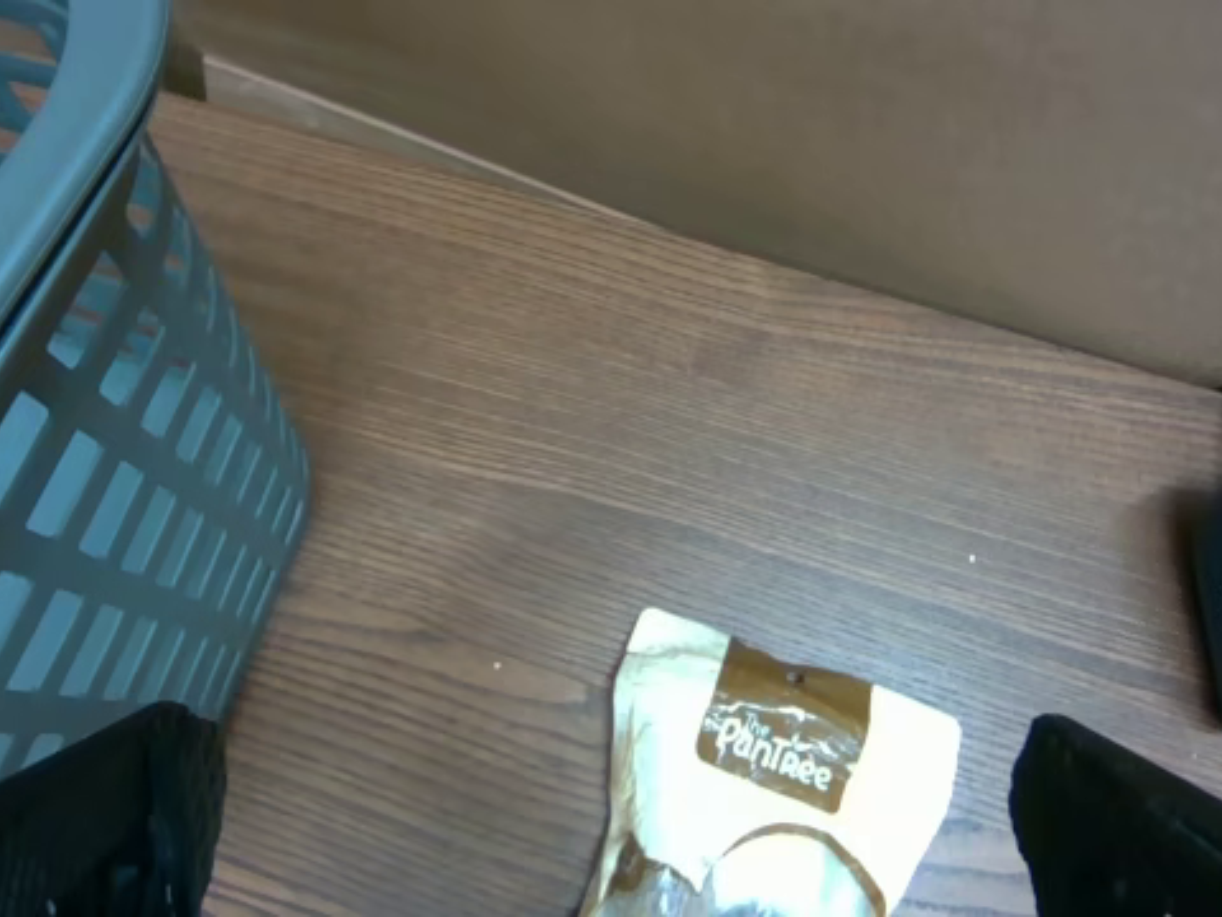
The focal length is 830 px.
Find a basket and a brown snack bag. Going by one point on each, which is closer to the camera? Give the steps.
Basket: at (49, 457), depth ≈ 18.7 cm
Brown snack bag: at (785, 765), depth ≈ 35.7 cm
Depths: 18.7 < 35.7
Answer: basket
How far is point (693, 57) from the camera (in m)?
0.399
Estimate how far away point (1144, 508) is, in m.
0.425
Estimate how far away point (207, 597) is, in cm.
29.6
